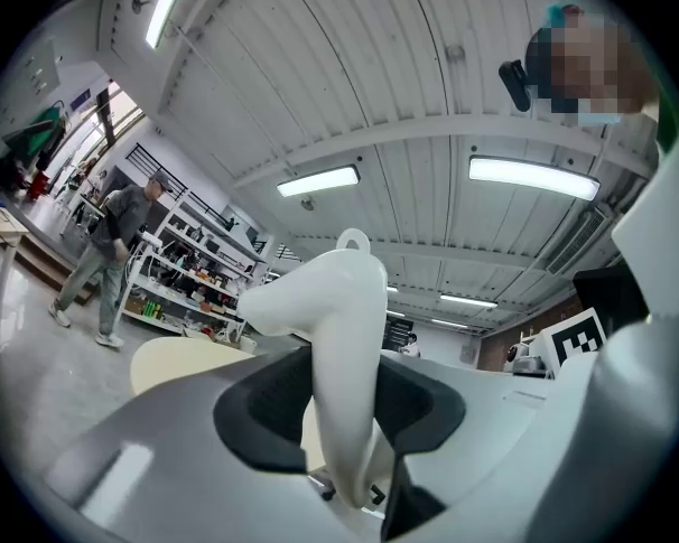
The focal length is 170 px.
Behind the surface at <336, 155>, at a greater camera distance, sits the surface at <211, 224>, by 0.47 meters.
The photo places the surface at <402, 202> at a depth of 2.03 meters.
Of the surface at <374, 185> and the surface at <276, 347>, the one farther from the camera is the surface at <276, 347>.
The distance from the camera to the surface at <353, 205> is 2.42 meters.
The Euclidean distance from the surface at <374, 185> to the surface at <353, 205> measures 0.54 meters.
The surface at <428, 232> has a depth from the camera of 2.35 meters.
